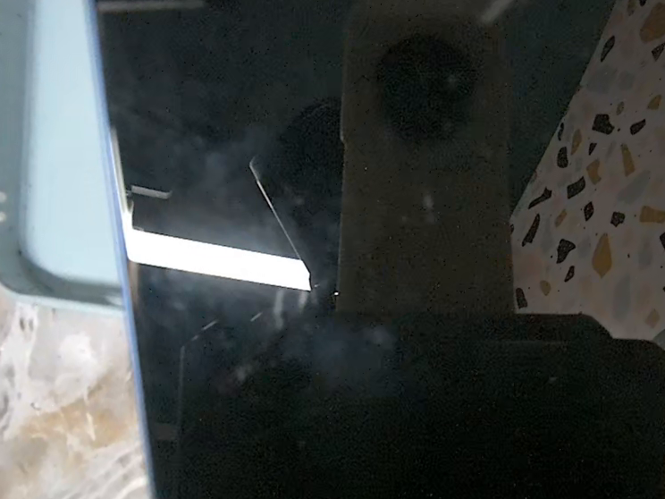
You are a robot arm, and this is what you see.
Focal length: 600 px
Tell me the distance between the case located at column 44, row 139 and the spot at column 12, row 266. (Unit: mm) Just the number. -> 31
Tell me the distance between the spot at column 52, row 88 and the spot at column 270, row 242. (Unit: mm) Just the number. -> 117
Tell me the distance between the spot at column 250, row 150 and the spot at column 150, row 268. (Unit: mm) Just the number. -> 18
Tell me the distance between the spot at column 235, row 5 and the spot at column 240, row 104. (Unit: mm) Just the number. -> 9
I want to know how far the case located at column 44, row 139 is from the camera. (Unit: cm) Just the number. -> 16.6
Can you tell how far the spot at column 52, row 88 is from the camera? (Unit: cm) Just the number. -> 16.5
